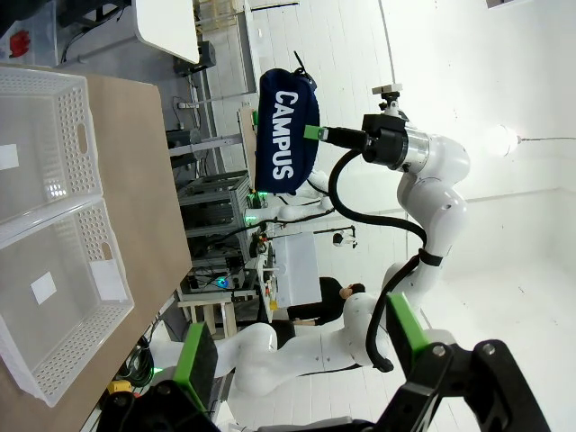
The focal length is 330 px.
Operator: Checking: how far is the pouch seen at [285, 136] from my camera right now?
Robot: Seen from the camera, the pouch seen at [285, 136] lies at a depth of 0.51 meters.
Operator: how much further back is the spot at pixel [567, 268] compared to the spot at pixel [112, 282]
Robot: The camera's distance to the spot at pixel [567, 268] is greater than its distance to the spot at pixel [112, 282] by 3.25 meters.
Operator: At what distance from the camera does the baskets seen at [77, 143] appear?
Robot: The depth of the baskets seen at [77, 143] is 0.47 meters.
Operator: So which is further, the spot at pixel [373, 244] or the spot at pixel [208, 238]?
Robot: Of the spot at pixel [373, 244] and the spot at pixel [208, 238], the more distant from the viewpoint is the spot at pixel [373, 244].
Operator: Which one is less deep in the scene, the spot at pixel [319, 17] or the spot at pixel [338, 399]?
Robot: Out of the spot at pixel [319, 17] and the spot at pixel [338, 399], closest to the camera is the spot at pixel [338, 399].
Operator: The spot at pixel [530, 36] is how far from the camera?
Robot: The spot at pixel [530, 36] sits 3.23 meters from the camera.
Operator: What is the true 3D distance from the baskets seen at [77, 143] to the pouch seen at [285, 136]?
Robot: Straight-line distance, the baskets seen at [77, 143] to the pouch seen at [285, 136]: 0.36 meters.
